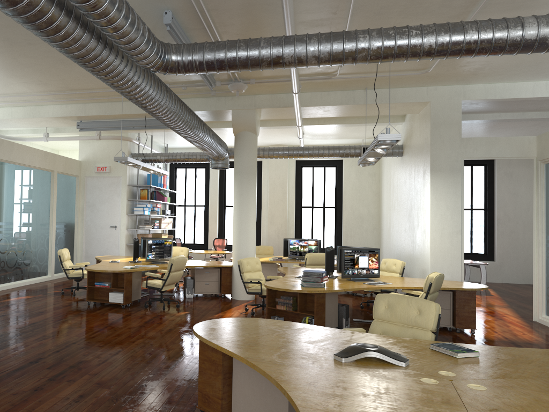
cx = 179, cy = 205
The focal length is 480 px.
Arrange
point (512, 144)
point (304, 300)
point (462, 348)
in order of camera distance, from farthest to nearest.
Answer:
point (512, 144), point (304, 300), point (462, 348)

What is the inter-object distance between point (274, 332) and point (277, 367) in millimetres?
1030

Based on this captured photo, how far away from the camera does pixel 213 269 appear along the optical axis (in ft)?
35.3

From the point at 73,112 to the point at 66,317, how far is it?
5289mm

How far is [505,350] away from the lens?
144 inches

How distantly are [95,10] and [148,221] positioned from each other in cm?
1160

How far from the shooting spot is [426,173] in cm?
955

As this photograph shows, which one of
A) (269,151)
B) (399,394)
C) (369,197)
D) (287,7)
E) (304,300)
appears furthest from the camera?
(369,197)

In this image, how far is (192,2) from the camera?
587cm

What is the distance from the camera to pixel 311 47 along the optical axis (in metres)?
4.96

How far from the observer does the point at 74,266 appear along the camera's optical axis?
10.4 meters

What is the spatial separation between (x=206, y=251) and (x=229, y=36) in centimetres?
910

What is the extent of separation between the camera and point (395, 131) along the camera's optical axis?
13038 mm

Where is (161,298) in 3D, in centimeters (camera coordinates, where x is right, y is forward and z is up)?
(-35, 932, -180)

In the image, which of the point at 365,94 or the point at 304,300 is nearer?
the point at 304,300

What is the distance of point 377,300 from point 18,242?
30.3 feet

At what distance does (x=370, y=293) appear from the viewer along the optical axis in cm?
1134

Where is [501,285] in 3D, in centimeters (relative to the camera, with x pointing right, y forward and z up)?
(959, 1416, -237)

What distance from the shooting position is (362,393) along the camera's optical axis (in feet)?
8.70

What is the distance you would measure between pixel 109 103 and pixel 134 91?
513 cm

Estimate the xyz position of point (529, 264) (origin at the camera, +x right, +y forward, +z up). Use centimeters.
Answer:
(1084, 1471, -180)

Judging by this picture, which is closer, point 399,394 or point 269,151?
point 399,394

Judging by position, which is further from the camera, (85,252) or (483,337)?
(85,252)
